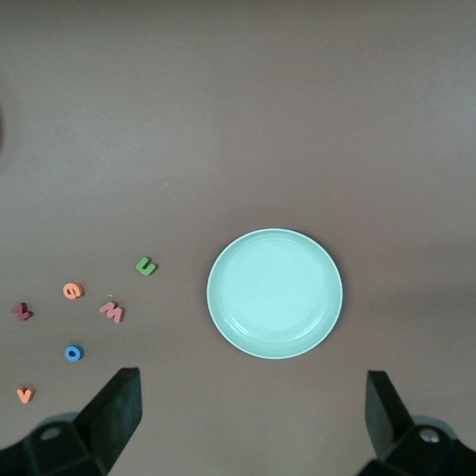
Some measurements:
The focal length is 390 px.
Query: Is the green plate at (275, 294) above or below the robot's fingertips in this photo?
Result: In the photo, the green plate at (275, 294) is above the robot's fingertips.
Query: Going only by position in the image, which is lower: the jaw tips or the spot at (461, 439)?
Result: The spot at (461, 439) is lower in the image.
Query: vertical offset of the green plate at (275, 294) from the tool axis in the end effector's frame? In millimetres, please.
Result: The gripper should go 71mm down.
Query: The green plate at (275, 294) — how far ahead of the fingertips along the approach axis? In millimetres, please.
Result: I'd say 412mm.
